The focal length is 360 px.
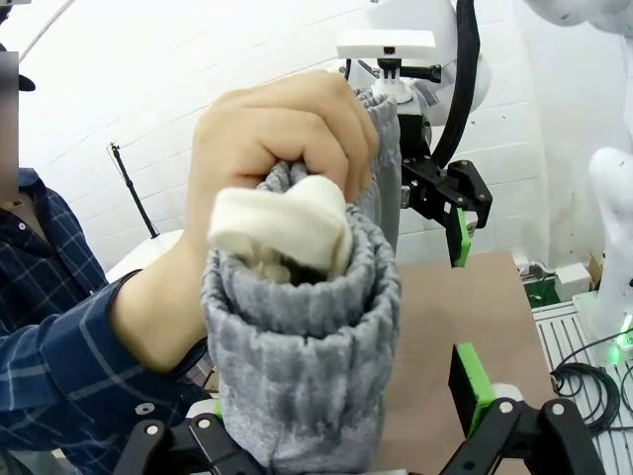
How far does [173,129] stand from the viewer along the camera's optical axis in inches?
74.36

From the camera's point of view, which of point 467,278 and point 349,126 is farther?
point 467,278

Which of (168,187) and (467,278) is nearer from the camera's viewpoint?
(467,278)

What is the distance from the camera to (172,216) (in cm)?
219.1

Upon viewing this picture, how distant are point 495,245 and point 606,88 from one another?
103.4 centimetres

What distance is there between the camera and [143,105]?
184.3 centimetres

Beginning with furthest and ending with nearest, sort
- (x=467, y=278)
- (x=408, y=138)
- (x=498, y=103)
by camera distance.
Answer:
(x=498, y=103) → (x=467, y=278) → (x=408, y=138)

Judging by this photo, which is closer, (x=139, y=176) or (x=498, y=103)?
(x=498, y=103)

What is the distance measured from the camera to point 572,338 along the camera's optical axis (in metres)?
0.630

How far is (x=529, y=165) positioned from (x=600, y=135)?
1.382ft

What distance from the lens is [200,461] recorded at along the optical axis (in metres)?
0.089

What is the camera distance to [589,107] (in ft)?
4.007

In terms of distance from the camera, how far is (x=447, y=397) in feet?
1.650

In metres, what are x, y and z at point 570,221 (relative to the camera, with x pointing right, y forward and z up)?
(1.297, 1.500, 0.103)

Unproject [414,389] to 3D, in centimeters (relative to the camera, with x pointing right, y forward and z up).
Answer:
(16.4, 54.2, -24.4)

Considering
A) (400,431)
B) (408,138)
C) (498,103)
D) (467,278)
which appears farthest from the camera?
(498,103)

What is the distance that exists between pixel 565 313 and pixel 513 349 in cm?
30.8

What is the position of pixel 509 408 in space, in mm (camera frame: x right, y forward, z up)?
(57, 86, -49)

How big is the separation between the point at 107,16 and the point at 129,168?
39.83 inches

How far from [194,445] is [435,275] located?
76.8 cm

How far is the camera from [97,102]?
6.170 ft

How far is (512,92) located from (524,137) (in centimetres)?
21.8

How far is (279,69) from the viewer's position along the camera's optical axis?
1616mm
